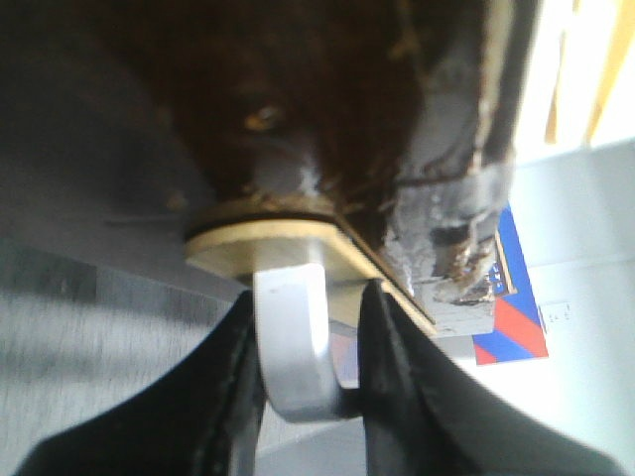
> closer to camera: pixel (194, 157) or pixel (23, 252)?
Pixel (194, 157).
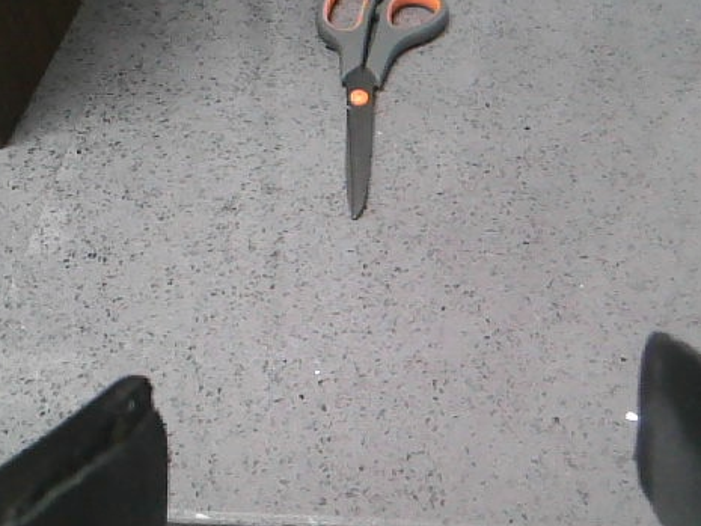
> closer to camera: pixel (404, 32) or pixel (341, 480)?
Pixel (341, 480).
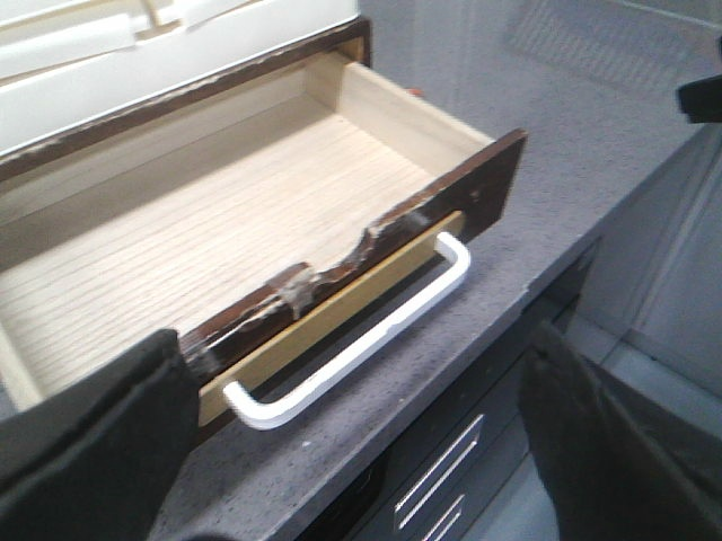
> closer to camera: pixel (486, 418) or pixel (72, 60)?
Pixel (72, 60).
